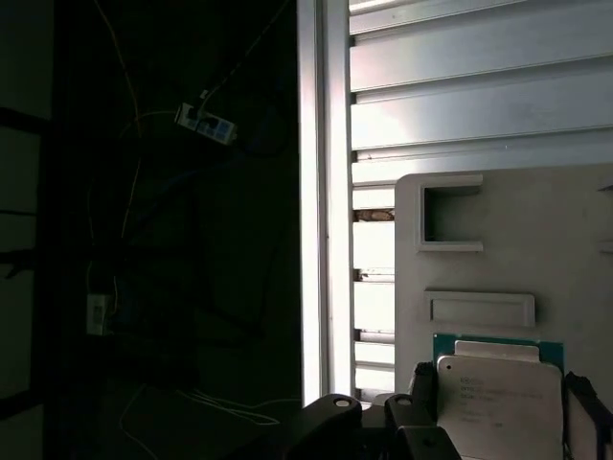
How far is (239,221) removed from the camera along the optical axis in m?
1.101

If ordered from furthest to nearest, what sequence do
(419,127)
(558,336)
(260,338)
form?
(260,338), (419,127), (558,336)

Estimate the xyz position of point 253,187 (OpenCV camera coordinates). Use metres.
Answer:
(-0.146, -0.143, 1.086)

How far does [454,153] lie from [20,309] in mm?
1499

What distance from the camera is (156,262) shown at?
120.1 cm

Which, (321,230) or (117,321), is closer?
(321,230)

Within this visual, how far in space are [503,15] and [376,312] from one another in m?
0.181

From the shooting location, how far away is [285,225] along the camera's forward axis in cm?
104.9

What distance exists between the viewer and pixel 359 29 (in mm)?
231

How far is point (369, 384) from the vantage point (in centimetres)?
22.4

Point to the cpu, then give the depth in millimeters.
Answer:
(498, 407), 146 millimeters

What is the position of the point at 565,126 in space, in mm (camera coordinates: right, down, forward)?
(137, -58, 197)

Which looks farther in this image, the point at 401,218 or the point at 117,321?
the point at 117,321

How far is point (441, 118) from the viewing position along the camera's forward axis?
217 millimetres

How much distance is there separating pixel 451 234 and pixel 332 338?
0.302 feet

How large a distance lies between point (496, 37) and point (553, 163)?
7.6cm

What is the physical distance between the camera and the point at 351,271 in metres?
0.227

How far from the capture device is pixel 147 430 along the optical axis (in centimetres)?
121.7
